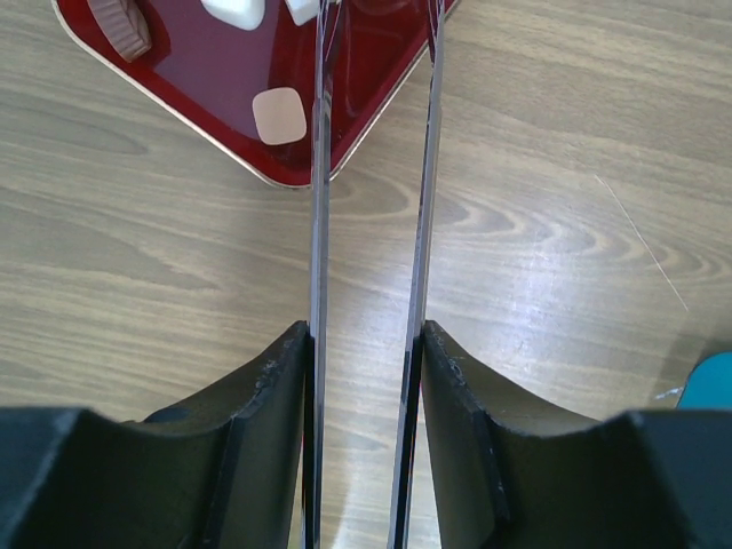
Operator: Give your best guess for how wide the tan square chocolate @ column 278, row 117 is. Reply in plain English.
Robot: About 2.6 cm, judging by the image.
Operator: Work out how far the tan square chocolate @ column 278, row 117 is from the red tray @ column 206, row 69. Reply in plain English.
Robot: That's roughly 4.9 cm.
